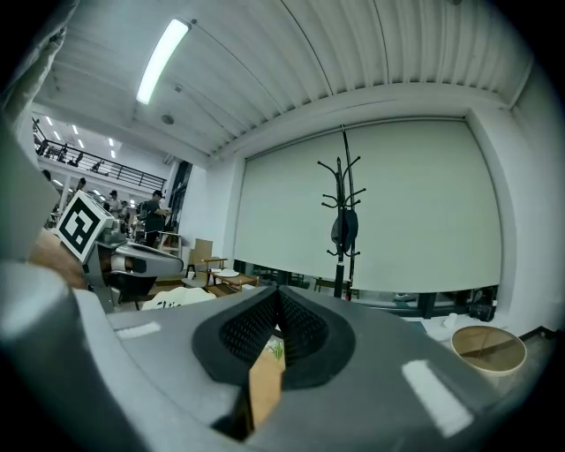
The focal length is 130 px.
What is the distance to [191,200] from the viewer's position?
10.012ft

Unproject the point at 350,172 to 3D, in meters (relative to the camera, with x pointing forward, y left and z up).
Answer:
(1.316, -0.764, 0.511)

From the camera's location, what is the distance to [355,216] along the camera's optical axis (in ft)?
2.603

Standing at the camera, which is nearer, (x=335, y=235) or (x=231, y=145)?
(x=335, y=235)

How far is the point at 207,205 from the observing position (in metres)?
2.481

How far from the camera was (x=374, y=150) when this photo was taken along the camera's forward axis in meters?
1.203

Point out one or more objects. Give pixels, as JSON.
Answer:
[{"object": "tabletop", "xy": [264, 388]}]

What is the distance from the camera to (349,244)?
30.43 inches

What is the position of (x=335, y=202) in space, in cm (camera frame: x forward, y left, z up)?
(138.2, -59.8, 18.3)

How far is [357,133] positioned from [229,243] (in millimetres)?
2374

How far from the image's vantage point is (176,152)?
2.166 meters

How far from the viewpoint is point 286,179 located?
178.7 centimetres

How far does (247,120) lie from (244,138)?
30.3 centimetres

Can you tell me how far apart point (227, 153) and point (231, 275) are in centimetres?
216.3

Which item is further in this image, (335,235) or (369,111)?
(369,111)

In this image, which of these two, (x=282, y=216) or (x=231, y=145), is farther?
(x=231, y=145)

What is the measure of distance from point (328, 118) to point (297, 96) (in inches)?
20.25

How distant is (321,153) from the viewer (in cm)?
156.1
